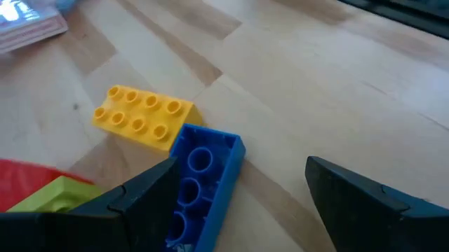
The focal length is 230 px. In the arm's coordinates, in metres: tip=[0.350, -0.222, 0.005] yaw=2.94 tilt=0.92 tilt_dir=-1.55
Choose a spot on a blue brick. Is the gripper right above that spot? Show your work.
Blue brick: pixel (208, 149)
Where the gripper would land: (252, 177)
Error right in the picture ≈ -0.018 m
Error up in the picture ≈ 0.010 m
Picture right, in the arm's axes = (cos(yaw), sin(yaw)) = (cos(2.94), sin(2.94)) = (-0.980, 0.200)
Picture up, in the arm's axes = (-sin(yaw), cos(yaw)) = (-0.200, -0.980)
Move = error right × picture right + error up × picture up = -0.018 × (-0.980, 0.200) + 0.010 × (-0.200, -0.980) = (0.016, -0.013) m
Target = tip + move = (0.350, -0.222) + (0.016, -0.013) = (0.366, -0.235) m
Distance to move = √(0.016² + (-0.013)²) = 0.021 m
Lined up (within 0.02 m)? 0.021 ≥ 0.02, so no
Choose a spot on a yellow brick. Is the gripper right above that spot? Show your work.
Yellow brick: pixel (145, 115)
Where the gripper would land: (252, 177)
Error right in the picture ≈ -0.057 m
Error up in the picture ≈ 0.035 m
Picture right, in the arm's axes = (cos(yaw), sin(yaw)) = (cos(2.94), sin(2.94)) = (-0.980, 0.200)
Picture up, in the arm's axes = (-sin(yaw), cos(yaw)) = (-0.200, -0.980)
Move = error right × picture right + error up × picture up = -0.057 × (-0.980, 0.200) + 0.035 × (-0.200, -0.980) = (0.049, -0.046) m
Target = tip + move = (0.350, -0.222) + (0.049, -0.046) = (0.399, -0.268) m
Distance to move = √(0.049² + (-0.046)²) = 0.067 m
Lined up (within 0.02 m)? 0.067 ≥ 0.02, so no
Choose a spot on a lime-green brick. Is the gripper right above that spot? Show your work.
Lime-green brick: pixel (66, 192)
Where the gripper would land: (252, 177)
Error right in the picture ≈ -0.088 m
Error up in the picture ≈ -0.010 m
Picture right, in the arm's axes = (cos(yaw), sin(yaw)) = (cos(2.94), sin(2.94)) = (-0.980, 0.200)
Picture up, in the arm's axes = (-sin(yaw), cos(yaw)) = (-0.200, -0.980)
Move = error right × picture right + error up × picture up = -0.088 × (-0.980, 0.200) + (-0.010) × (-0.200, -0.980) = (0.088, -0.008) m
Target = tip + move = (0.350, -0.222) + (0.088, -0.008) = (0.438, -0.230) m
Distance to move = √(0.088² + (-0.008)²) = 0.088 m
Lined up (within 0.02 m)? 0.088 ≥ 0.02, so no
